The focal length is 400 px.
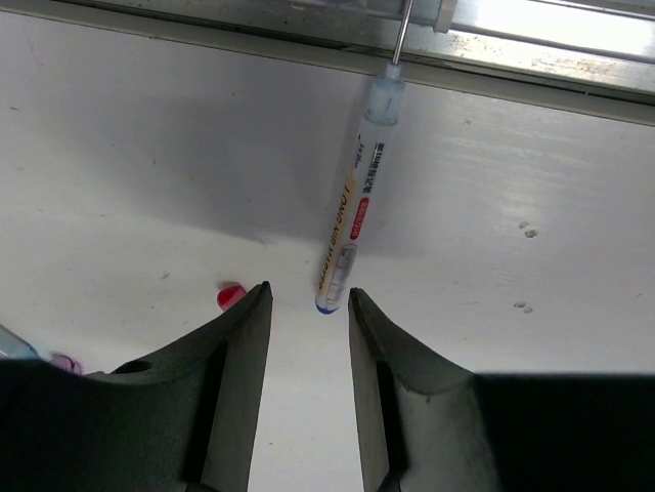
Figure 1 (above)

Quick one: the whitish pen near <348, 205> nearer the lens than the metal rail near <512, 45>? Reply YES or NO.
NO
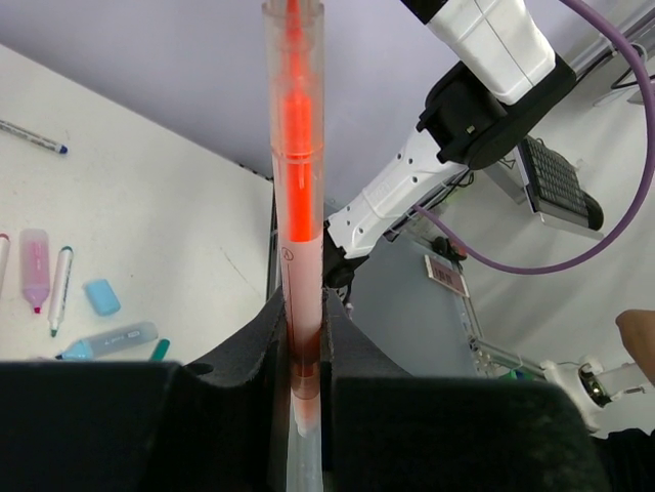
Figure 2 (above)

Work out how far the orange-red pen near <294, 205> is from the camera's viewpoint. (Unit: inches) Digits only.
3.3
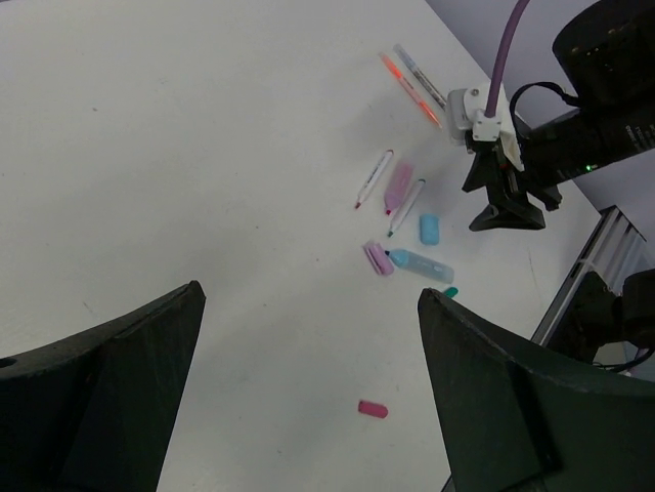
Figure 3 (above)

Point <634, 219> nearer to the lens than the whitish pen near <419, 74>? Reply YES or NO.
NO
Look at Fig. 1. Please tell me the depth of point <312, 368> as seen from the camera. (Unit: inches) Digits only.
8.9
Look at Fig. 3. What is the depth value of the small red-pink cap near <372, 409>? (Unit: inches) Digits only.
16.8
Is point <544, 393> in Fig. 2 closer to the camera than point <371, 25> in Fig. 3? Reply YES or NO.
YES
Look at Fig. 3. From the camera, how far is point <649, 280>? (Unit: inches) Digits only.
20.0
